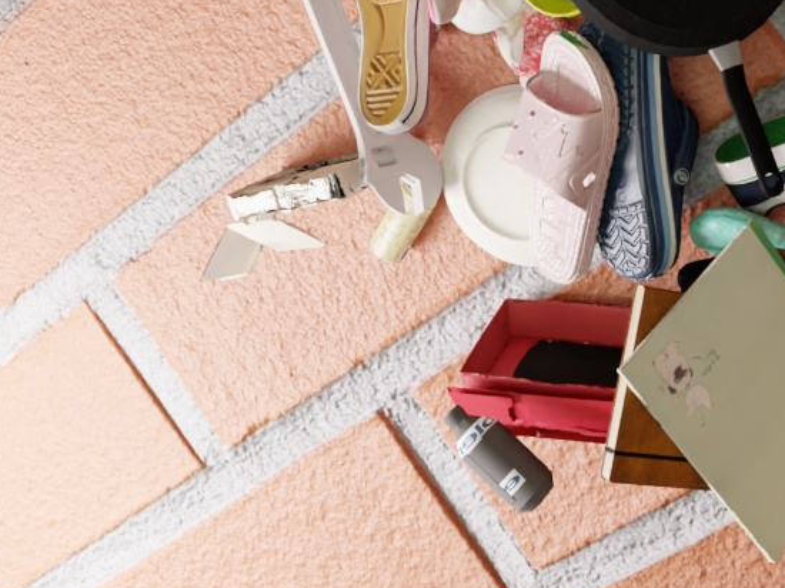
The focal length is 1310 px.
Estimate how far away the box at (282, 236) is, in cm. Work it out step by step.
Opposite edges: (203, 276), (361, 161)
Real span across the view ≈ 18.7 cm
Span in pixels = sqrt((361 - 203)^2 + (276 - 161)^2) = 195 px
Depth = focal length * real span / span in pixels = 1310 * 18.7 / 195 = 125.6 cm
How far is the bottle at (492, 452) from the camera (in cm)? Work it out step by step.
Opposite edges: (449, 411), (543, 499)
Real span across the view ≈ 11.2 cm
Span in pixels = sqrt((543 - 449)^2 + (499 - 411)^2) = 129 px
Depth = focal length * real span / span in pixels = 1310 * 11.2 / 129 = 113.7 cm
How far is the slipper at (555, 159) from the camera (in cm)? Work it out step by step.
Opposite edges: (582, 39), (536, 269)
Real span across the view ≈ 20.8 cm
Span in pixels = sqrt((582 - 536)^2 + (269 - 39)^2) = 235 px
Depth = focal length * real span / span in pixels = 1310 * 20.8 / 235 = 115.9 cm
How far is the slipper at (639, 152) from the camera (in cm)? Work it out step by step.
Opposite edges: (613, 38), (635, 282)
Real span across the view ≈ 22.1 cm
Span in pixels = sqrt((635 - 613)^2 + (282 - 38)^2) = 245 px
Depth = focal length * real span / span in pixels = 1310 * 22.1 / 245 = 118.2 cm
